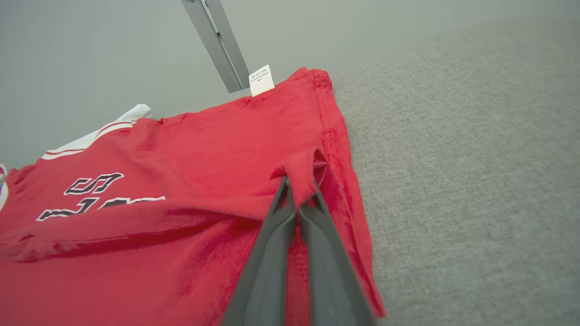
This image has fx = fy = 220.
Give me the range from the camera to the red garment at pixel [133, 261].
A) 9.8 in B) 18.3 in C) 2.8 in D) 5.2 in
D
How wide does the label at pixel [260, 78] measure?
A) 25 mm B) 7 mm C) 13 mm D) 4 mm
A
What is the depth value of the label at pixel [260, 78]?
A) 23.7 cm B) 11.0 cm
A
